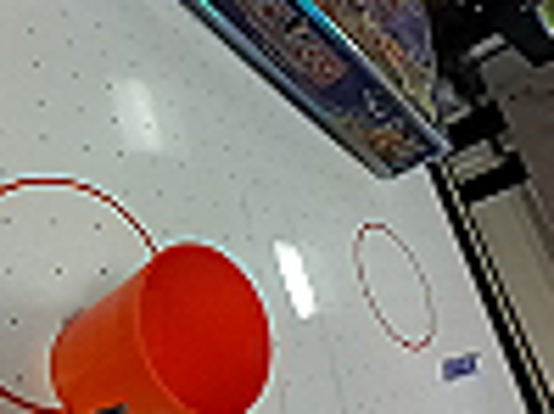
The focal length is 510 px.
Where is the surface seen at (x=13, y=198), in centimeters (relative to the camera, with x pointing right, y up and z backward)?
(-13.4, 0.4, -24.4)

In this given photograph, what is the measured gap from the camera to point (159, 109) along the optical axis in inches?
14.12

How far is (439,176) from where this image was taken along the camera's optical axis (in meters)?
0.71

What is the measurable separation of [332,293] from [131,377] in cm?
26.7

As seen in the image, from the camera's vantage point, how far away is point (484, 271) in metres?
0.67

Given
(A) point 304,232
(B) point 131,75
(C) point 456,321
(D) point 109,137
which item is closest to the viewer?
(D) point 109,137

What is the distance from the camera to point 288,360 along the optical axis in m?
0.35

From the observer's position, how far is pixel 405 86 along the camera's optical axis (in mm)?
532

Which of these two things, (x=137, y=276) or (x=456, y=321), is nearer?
(x=137, y=276)

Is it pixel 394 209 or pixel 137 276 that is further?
pixel 394 209

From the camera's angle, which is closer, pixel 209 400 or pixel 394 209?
pixel 209 400

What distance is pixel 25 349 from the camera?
0.719ft

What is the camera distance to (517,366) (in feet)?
2.07

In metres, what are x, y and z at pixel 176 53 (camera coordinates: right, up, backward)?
(-0.081, 0.124, -0.401)

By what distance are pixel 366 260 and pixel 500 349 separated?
0.858 ft

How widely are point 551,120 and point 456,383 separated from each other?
1864 mm

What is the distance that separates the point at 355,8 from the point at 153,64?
0.24m

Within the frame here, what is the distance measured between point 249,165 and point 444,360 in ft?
0.94

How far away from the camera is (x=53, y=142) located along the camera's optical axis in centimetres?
27.6

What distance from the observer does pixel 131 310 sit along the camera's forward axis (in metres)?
0.18

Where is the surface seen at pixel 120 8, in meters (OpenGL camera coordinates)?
(-0.118, 0.150, -0.371)

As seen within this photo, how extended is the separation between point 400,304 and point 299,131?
0.626 ft

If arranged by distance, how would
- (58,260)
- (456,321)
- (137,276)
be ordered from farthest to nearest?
(456,321) → (58,260) → (137,276)
